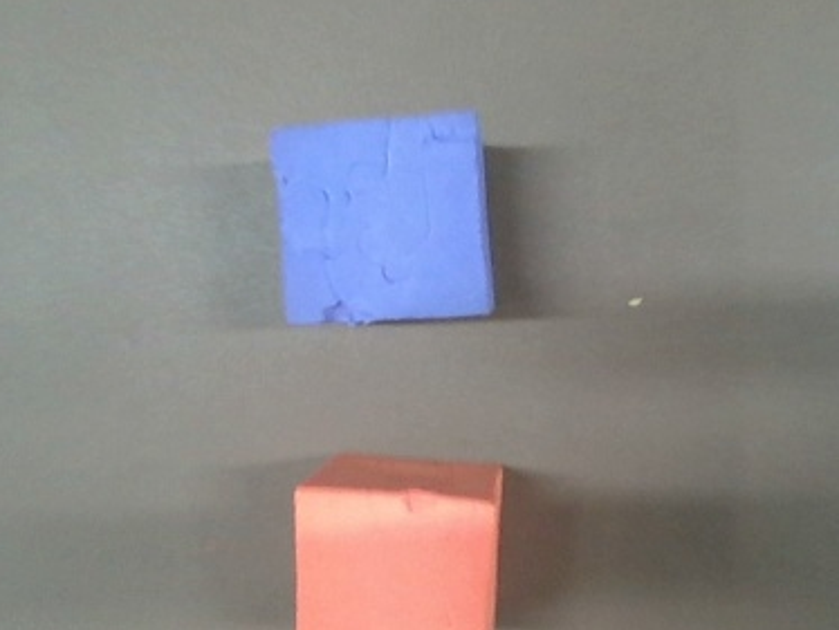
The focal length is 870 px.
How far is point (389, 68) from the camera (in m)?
0.307
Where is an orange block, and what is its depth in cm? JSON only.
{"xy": [398, 570], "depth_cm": 26.7}
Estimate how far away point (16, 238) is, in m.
0.321
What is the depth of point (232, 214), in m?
0.316
